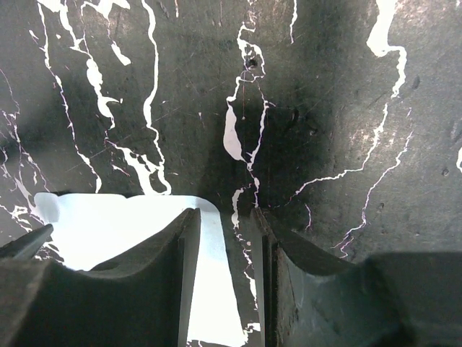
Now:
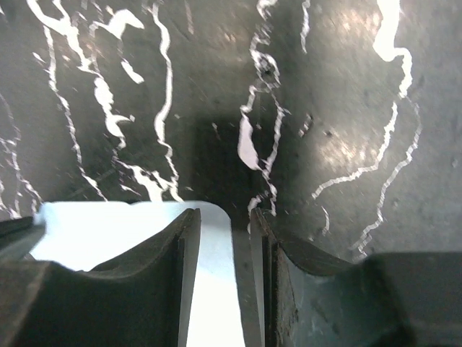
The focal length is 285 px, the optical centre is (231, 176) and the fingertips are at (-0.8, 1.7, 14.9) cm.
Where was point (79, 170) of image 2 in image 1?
[73, 147]
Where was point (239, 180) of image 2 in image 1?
[223, 170]
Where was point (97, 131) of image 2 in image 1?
[89, 111]
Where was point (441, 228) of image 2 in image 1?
[426, 236]
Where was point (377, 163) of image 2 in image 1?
[363, 164]
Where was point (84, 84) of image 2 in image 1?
[76, 64]
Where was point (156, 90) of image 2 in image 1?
[143, 74]
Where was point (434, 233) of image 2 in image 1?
[419, 241]
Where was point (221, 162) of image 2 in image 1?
[207, 150]
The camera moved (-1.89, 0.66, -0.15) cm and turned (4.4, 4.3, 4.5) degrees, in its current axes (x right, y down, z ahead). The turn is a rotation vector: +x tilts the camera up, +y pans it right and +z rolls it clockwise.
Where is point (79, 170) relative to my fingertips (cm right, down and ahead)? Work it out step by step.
Match in image 1: (73, 147)
Lens distortion: small
Corrected for the turn = (73, 147) rotated by (-4.4, -4.3, -4.5) degrees = (43, 182)
Parallax in x = 43 - 79 = -36 px
Pixels from centre = 43 - 231 = -188 px
Depth = (focal length * move right - pixels from centre * move ahead) / parallax = (285 * (-1.89) - (-188) * (-0.15)) / (-36) = (-538.65 - 28.2) / (-36) = -566.85 / (-36) = 15.7 cm
Right of the camera = (x - centre x) * depth / focal length = (79 - 231) * 15.7 / 285 = -8.4 cm
Down from the camera = (y - centre y) * depth / focal length = (170 - 176) * 15.7 / 285 = -0.3 cm
Offset = (right, down, depth) - fingertips = (-8.4, -0.3, 15.7) - (-0.8, 1.7, 14.9) = (-7.6, -2.0, 0.8) cm
Between the fingers? no
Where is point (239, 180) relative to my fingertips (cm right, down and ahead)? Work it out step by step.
Match in image 1: (223, 170)
Lens distortion: small
Corrected for the turn = (223, 170) rotated by (-4.4, -4.3, -4.5) degrees = (202, 193)
Parallax in x = 202 - 239 = -37 px
Pixels from centre = 202 - 231 = -29 px
Depth = (focal length * move right - pixels from centre * move ahead) / parallax = (285 * (-1.89) - (-29) * (-0.15)) / (-37) = (-538.65 - 4.35) / (-37) = -543 / (-37) = 14.7 cm
Right of the camera = (x - centre x) * depth / focal length = (239 - 231) * 14.7 / 285 = 0.4 cm
Down from the camera = (y - centre y) * depth / focal length = (180 - 176) * 14.7 / 285 = 0.2 cm
Offset = (right, down, depth) - fingertips = (0.4, 0.2, 14.7) - (-0.8, 1.7, 14.9) = (1.2, -1.5, -0.2) cm
Between the fingers? maybe
